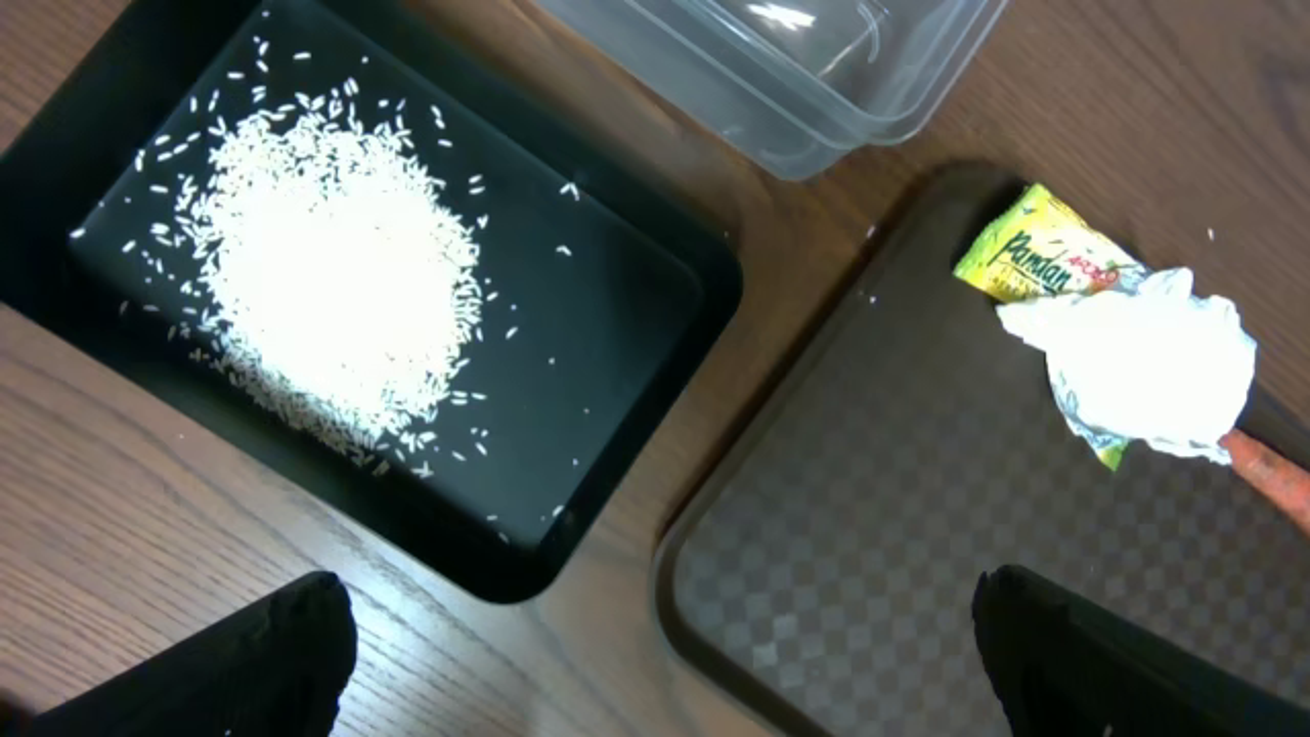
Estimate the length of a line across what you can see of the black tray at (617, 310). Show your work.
Real size ~ 28.4 cm
Edge pixels: (78, 70), (640, 445)
Apparent size = sqrt((640 - 78)**2 + (445 - 70)**2) = 676 px
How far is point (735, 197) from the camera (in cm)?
33.8
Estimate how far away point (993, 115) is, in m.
0.361
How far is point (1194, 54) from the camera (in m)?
0.383
